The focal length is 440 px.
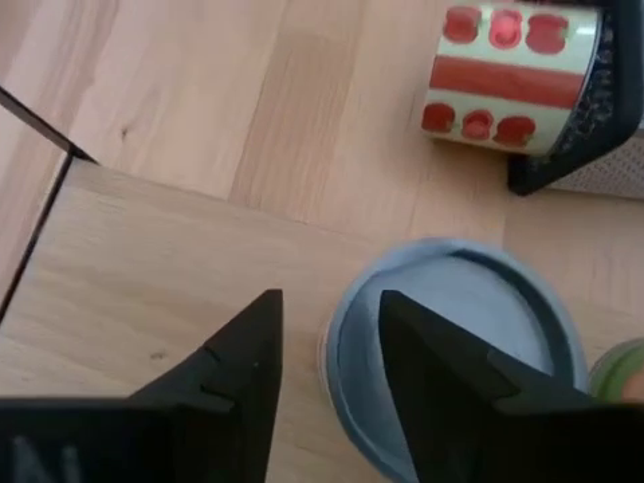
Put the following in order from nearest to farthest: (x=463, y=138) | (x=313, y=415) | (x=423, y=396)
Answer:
(x=423, y=396) < (x=313, y=415) < (x=463, y=138)

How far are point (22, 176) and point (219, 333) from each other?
0.205 meters

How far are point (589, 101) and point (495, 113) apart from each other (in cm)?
3.3

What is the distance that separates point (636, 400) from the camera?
14.3cm

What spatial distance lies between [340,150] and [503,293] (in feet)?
0.446

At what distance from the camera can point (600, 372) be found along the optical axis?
162mm

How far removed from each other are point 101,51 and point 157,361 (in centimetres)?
18.3

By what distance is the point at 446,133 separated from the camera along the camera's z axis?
20.7 cm

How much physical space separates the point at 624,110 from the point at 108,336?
0.679 feet

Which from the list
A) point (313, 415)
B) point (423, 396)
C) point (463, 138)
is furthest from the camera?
point (463, 138)

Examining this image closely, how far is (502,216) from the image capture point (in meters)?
0.230

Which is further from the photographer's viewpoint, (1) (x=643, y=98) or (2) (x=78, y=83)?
(2) (x=78, y=83)

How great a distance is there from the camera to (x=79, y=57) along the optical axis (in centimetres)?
23.6

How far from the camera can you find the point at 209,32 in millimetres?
244

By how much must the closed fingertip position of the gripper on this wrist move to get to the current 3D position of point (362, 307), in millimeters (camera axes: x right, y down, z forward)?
(7, -1, 3)

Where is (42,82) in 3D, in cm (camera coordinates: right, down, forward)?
(-15.6, -8.9, 23.1)

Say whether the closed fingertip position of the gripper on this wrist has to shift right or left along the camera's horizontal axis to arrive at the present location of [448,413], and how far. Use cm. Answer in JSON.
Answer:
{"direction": "right", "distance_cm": 1.7}

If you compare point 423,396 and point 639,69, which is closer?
point 423,396

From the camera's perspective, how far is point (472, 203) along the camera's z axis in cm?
23.1

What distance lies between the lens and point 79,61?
0.772 feet

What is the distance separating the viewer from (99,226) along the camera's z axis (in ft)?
0.557

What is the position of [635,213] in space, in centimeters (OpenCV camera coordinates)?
(16.2, -1.4, 23.6)

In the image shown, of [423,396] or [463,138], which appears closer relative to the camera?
[423,396]

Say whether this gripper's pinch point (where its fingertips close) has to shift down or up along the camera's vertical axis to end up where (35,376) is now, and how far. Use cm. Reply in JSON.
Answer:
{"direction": "down", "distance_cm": 3.2}

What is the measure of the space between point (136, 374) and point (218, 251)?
5.5 centimetres

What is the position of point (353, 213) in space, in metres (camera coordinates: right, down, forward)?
(0.016, -0.014, 0.225)

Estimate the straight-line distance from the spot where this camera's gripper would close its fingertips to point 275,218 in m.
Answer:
0.076
